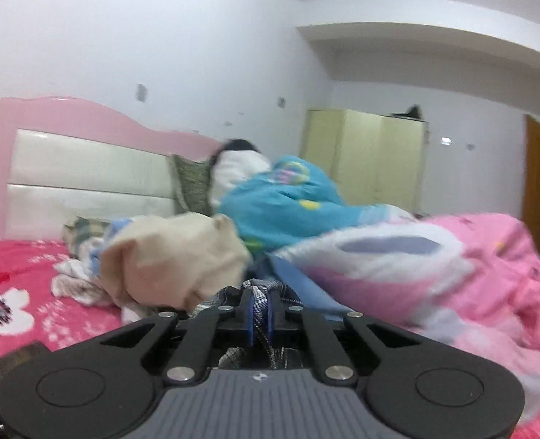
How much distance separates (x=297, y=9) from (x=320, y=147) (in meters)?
1.288

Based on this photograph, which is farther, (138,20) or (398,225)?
(138,20)

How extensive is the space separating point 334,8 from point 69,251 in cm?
237.3

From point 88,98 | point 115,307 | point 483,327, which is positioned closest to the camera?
point 483,327

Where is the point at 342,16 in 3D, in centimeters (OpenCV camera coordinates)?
(57.7, -159.6, 163.8)

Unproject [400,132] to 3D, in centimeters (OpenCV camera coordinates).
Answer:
(101.8, -68.6, 187.4)

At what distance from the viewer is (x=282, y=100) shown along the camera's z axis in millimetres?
1962

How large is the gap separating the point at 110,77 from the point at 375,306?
1.244 meters

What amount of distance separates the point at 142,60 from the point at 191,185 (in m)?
0.649

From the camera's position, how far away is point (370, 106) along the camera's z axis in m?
2.365

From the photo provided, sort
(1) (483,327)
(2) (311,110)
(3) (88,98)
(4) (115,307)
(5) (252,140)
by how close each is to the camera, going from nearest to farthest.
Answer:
(1) (483,327)
(4) (115,307)
(3) (88,98)
(5) (252,140)
(2) (311,110)

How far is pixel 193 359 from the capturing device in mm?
62

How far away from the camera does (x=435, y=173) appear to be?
204.1 cm

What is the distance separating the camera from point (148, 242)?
470mm

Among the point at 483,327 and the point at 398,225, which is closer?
the point at 483,327

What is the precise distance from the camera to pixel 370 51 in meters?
2.318

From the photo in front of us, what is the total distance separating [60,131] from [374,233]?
106.4 cm

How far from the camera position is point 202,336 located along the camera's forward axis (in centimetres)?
7.2

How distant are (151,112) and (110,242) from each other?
2.820ft

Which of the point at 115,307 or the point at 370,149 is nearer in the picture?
the point at 115,307

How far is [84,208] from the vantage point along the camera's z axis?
2.797 feet

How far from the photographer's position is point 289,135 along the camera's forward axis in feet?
7.008

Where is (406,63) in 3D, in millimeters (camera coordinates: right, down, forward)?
(1350, -1543, 2109)
